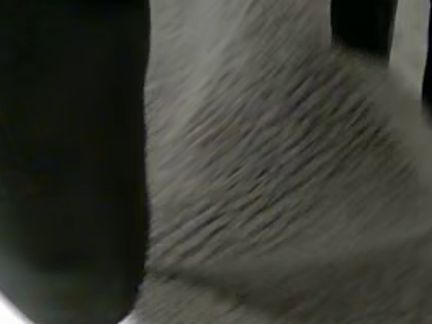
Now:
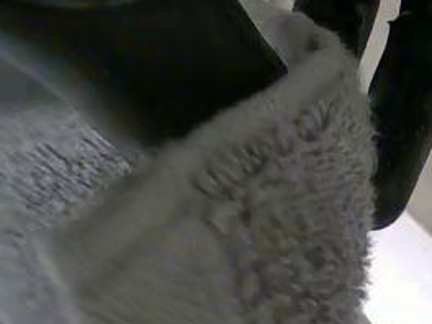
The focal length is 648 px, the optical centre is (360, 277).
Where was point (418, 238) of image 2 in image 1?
out of view
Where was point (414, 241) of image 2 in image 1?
out of view
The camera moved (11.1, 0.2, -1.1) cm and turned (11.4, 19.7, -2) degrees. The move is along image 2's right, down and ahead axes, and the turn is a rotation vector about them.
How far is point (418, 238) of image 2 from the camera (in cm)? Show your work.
Same point in image 1: out of view, so can't triangulate
Estimated depth ≈ 75.7 cm
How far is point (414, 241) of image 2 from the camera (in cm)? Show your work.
Same point in image 1: out of view, so can't triangulate
Estimated depth ≈ 74.7 cm
